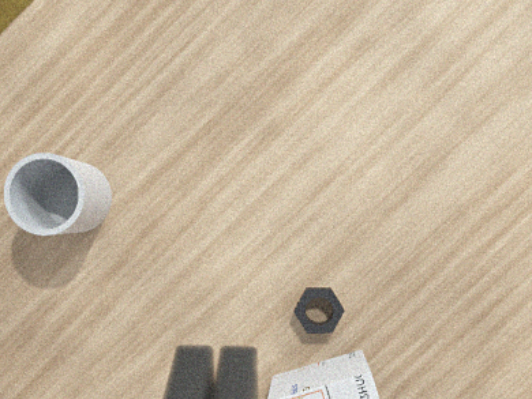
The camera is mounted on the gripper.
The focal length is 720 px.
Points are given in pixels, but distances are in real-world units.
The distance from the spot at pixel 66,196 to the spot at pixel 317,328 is 6.7 inches.
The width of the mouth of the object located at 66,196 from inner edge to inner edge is 1.5 inches.
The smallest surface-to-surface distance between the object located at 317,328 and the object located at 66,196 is 5.0 inches.
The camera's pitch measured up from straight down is 4°.
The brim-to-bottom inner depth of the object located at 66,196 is 1.9 inches.
